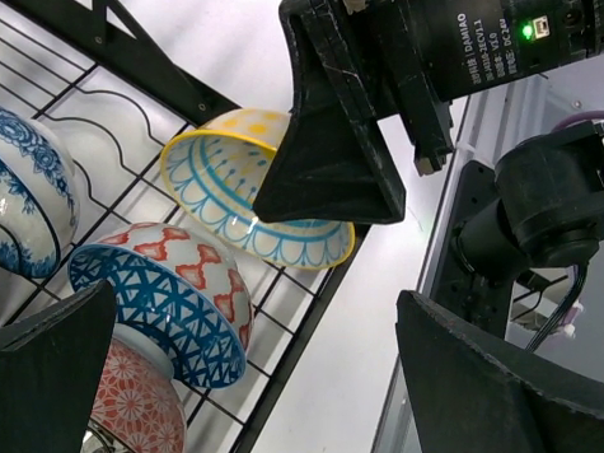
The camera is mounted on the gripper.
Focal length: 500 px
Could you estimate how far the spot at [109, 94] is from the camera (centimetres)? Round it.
~40 cm
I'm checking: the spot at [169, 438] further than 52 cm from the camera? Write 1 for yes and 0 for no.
0
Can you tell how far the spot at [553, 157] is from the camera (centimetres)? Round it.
~35 cm
